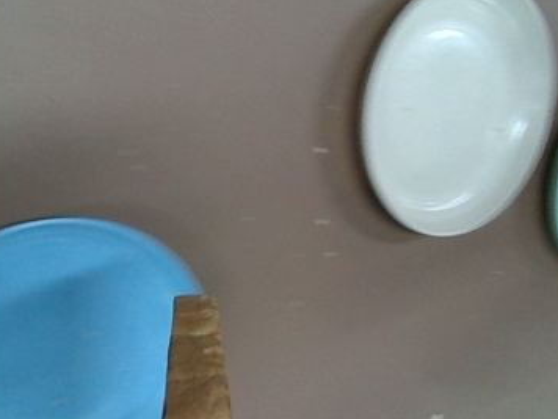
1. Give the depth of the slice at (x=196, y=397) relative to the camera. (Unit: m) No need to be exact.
The camera is 0.15m from the slice at (x=196, y=397).
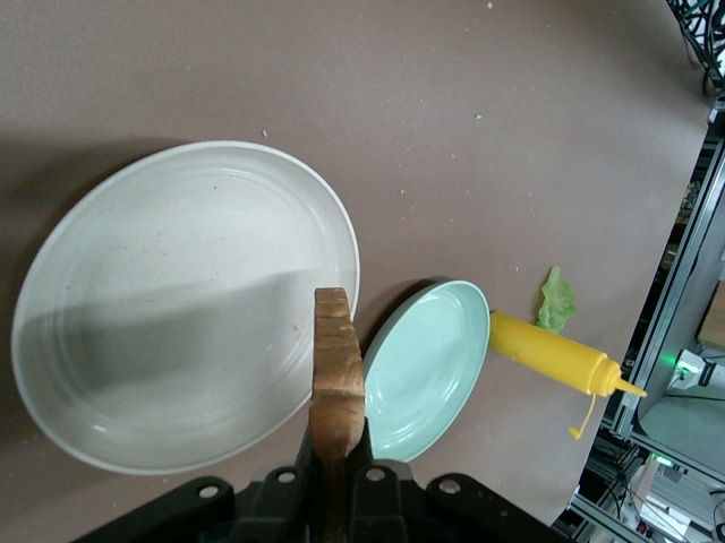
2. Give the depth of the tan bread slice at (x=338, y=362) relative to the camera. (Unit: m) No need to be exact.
The camera is 0.15m from the tan bread slice at (x=338, y=362).
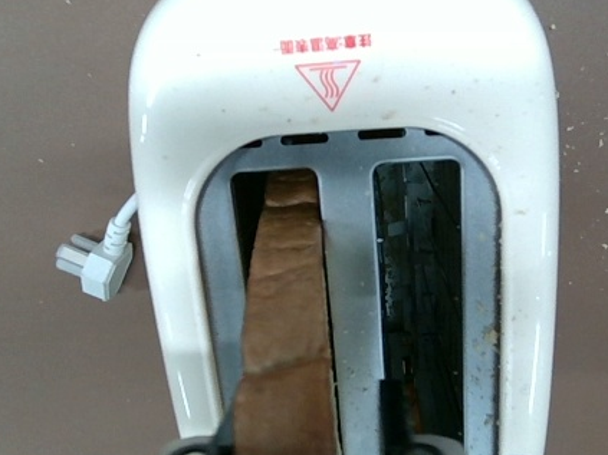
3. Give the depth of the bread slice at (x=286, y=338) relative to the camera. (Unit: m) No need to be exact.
The camera is 0.13m from the bread slice at (x=286, y=338).
